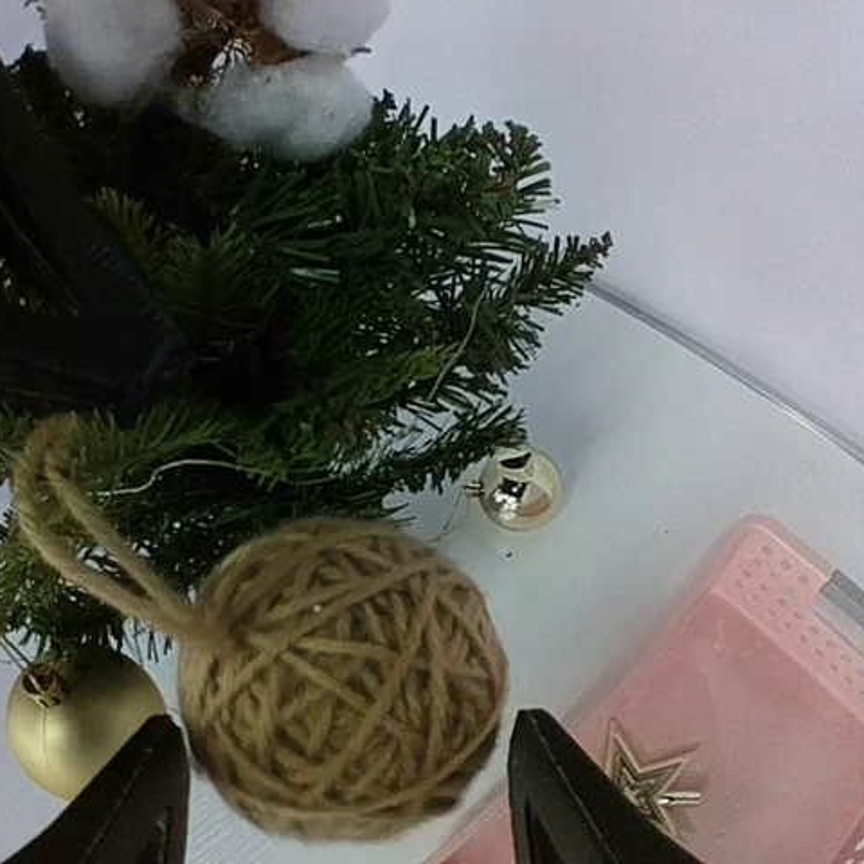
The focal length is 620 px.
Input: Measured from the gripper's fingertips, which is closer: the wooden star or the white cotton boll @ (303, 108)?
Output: the white cotton boll
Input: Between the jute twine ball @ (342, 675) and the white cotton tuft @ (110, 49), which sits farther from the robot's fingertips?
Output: the white cotton tuft
